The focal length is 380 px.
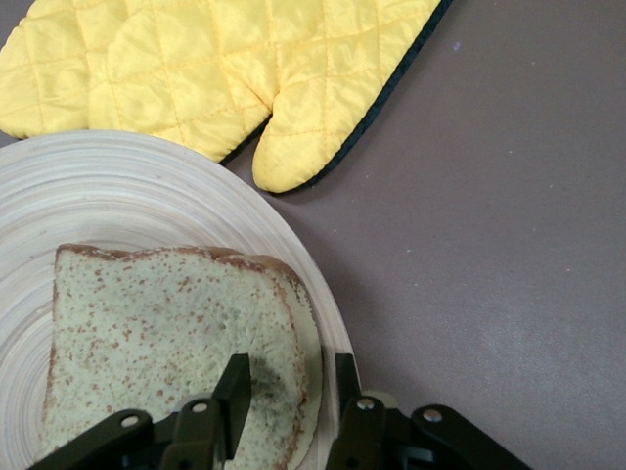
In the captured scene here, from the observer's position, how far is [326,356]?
0.536 ft

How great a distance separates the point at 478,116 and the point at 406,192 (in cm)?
6.3

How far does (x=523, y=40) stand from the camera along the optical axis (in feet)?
0.74

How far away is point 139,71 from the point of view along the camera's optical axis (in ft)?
0.73

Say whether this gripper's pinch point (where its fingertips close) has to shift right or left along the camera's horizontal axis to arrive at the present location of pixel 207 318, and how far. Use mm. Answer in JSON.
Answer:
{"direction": "left", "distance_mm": 38}

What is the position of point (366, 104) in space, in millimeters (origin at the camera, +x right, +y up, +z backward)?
(29, 75, -214)

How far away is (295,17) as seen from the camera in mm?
230

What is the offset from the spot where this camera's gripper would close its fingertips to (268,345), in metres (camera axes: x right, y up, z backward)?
(-0.009, 0.014, 0.005)

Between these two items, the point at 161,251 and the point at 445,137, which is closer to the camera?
the point at 161,251

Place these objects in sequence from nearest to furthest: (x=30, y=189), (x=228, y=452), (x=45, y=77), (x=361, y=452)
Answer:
(x=361, y=452) < (x=228, y=452) < (x=30, y=189) < (x=45, y=77)

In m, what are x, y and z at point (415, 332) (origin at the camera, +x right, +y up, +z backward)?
(0.053, -0.051, -0.202)

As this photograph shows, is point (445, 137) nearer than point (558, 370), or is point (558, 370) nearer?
point (558, 370)

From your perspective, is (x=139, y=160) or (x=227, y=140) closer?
(x=139, y=160)

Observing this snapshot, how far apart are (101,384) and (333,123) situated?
0.18m

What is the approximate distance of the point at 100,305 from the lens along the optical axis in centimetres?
18.8

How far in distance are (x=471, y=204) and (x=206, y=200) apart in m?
0.14

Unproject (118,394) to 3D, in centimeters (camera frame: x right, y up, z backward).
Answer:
(-9.5, -7.6, -18.1)

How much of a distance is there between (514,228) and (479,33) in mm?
122

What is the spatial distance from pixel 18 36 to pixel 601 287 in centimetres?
39.0

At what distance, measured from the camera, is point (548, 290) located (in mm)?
197

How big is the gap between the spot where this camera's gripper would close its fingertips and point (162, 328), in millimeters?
65

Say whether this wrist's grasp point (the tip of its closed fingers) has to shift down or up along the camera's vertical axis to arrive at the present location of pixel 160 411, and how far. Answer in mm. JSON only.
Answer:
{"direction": "down", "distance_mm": 21}

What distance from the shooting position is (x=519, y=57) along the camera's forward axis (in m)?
0.22

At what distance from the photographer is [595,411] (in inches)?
7.23

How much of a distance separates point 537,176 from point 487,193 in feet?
0.10

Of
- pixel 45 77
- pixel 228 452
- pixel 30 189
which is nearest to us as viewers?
pixel 228 452

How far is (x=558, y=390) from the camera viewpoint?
187 millimetres
